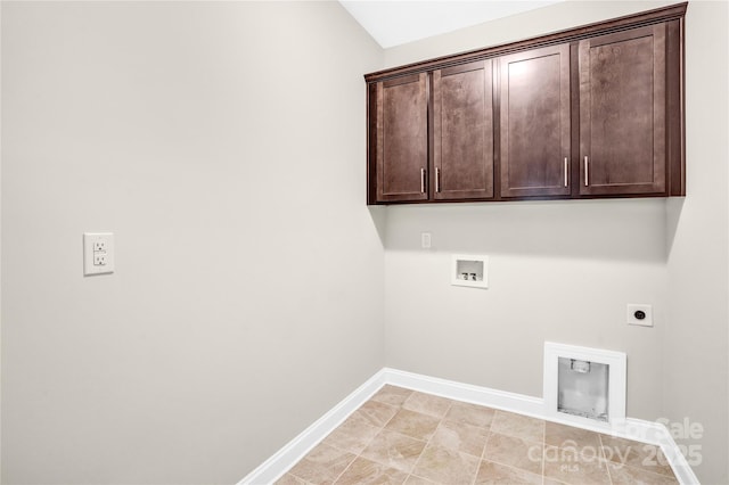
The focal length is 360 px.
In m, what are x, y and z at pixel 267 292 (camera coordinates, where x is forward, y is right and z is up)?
(1.76, -0.47, -0.24)

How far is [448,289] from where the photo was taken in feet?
8.75

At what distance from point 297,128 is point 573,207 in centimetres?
174

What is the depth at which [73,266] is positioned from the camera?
3.50 ft

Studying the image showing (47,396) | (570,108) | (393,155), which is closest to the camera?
(47,396)

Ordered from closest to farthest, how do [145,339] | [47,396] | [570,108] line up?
[47,396], [145,339], [570,108]

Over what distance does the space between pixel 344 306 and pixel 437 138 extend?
4.13 ft

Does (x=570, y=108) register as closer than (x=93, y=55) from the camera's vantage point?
No

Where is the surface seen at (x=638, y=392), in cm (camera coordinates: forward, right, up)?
(214, 162, -88)

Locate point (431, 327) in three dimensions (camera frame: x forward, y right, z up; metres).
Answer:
(2.74, 0.50, -0.64)

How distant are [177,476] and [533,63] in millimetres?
2649

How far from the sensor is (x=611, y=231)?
217 centimetres

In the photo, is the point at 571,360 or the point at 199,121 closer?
the point at 199,121

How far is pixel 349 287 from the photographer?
2439 mm

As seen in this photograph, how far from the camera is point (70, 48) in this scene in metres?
1.04

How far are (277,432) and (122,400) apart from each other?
2.81 ft

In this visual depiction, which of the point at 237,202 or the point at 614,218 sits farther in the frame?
the point at 614,218

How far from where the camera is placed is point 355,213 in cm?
250

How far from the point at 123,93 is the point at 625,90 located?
2.27m

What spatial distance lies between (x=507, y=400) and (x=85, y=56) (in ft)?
9.16

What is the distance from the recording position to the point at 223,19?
4.93 feet

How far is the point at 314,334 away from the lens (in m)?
2.11

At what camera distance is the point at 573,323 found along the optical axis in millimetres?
2301
